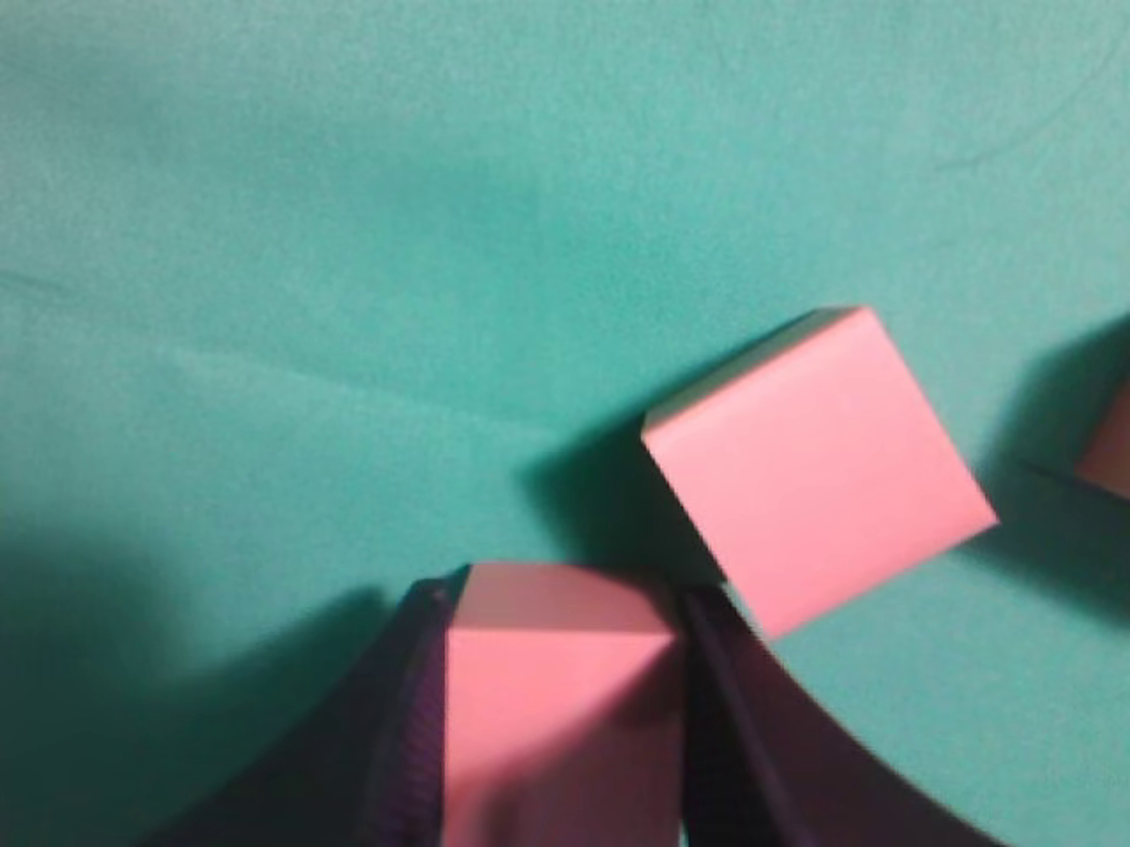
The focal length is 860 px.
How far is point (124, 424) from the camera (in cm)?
14.9
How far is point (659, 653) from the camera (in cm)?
10.5
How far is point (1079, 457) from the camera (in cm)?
12.8
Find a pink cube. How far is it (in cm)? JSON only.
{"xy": [818, 475], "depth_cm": 10.6}
